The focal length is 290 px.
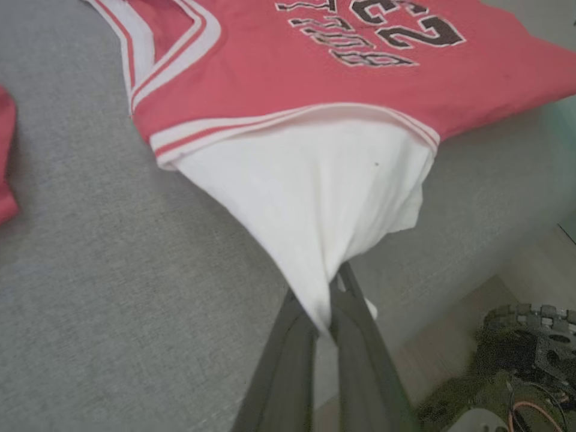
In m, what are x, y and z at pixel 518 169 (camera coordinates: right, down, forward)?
(0.225, -0.046, 0.261)

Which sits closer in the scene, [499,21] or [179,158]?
[179,158]

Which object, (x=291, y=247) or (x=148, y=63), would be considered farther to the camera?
(x=148, y=63)

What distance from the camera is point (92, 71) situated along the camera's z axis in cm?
20.6

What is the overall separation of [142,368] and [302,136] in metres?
0.138

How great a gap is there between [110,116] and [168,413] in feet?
0.570

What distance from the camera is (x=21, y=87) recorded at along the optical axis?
0.636 feet

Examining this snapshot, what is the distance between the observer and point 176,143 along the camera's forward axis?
0.138m

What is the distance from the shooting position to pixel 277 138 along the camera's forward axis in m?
0.136

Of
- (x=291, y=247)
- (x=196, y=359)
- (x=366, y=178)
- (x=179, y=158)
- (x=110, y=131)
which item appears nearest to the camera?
(x=291, y=247)

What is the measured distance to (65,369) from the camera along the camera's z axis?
143 mm

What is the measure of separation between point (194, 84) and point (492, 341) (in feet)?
2.001

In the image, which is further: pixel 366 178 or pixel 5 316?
pixel 5 316

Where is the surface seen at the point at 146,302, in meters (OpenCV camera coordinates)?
(-0.073, 0.045, 0.159)

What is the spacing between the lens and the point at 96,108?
0.195 m

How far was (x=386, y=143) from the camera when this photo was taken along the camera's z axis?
136 mm

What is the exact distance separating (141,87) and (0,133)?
0.249 feet

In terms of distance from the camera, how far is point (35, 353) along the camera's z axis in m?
0.143

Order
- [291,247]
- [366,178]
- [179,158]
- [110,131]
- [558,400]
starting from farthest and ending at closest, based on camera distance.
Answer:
[558,400], [110,131], [179,158], [366,178], [291,247]

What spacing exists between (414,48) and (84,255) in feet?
0.947

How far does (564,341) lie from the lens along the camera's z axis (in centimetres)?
37.6

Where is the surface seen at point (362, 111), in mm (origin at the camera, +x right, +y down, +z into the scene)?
(41, -57, 159)

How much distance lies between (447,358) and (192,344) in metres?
0.540
